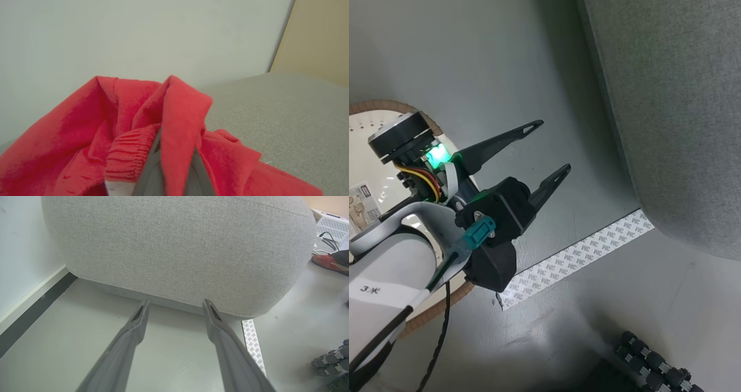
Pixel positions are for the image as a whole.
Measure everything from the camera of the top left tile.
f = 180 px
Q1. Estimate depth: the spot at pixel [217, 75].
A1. about 0.688 m

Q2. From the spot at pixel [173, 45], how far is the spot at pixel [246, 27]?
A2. about 0.319 m

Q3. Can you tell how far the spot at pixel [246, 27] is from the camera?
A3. about 0.663 m

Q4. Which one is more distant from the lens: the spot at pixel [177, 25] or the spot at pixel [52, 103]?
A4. the spot at pixel [177, 25]

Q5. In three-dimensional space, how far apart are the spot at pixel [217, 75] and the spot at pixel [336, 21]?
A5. about 0.428 m

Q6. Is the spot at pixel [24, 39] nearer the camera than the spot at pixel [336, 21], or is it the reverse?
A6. the spot at pixel [24, 39]

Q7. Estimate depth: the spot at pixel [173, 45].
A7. about 0.518 m

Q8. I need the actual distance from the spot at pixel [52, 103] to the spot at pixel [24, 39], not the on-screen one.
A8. about 0.126 m

